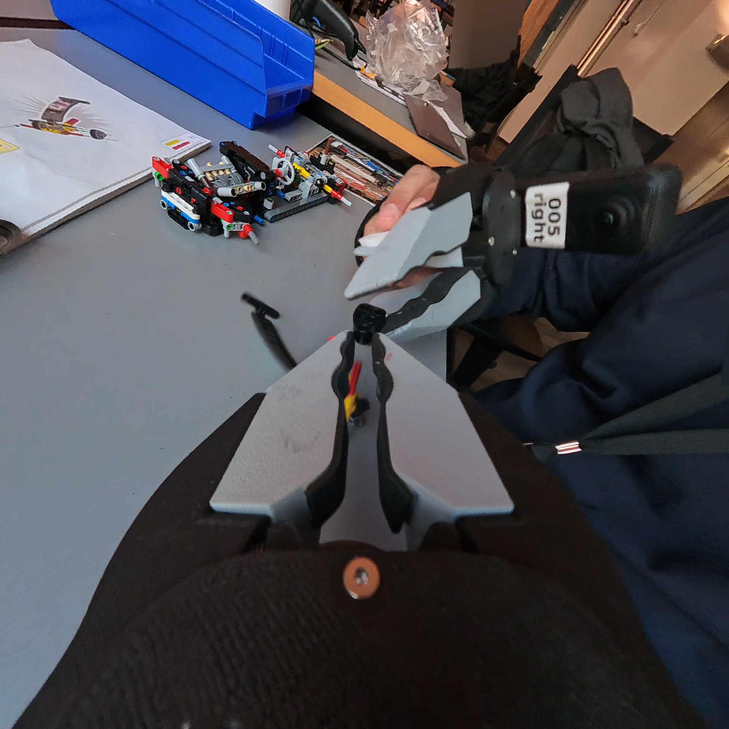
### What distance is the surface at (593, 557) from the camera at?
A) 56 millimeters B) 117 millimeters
A

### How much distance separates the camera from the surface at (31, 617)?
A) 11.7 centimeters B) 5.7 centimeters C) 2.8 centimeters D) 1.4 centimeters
A

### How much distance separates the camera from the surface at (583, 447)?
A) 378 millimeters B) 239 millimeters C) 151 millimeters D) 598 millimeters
B

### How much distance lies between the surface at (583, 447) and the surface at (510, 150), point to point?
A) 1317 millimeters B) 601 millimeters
A

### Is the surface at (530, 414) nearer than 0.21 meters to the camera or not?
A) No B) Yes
A

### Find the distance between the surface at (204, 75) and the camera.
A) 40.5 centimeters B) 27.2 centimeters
A

